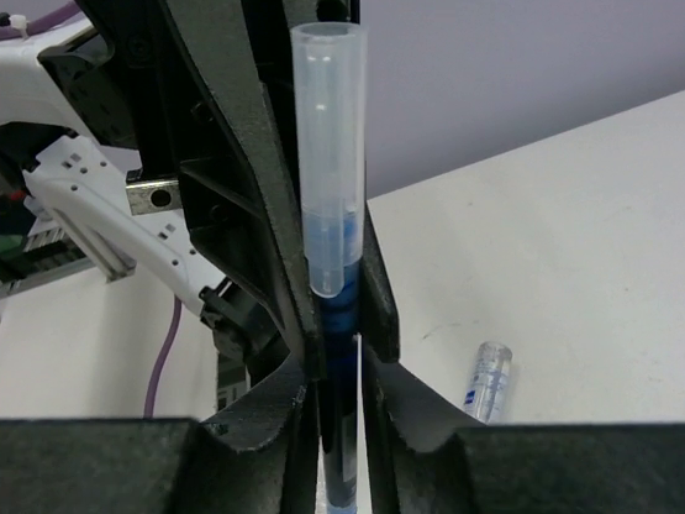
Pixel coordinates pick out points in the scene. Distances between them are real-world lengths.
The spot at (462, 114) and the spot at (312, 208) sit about 26.5 inches from each other.
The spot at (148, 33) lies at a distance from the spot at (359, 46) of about 3.4 inches.
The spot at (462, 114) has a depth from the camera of 27.6 inches.
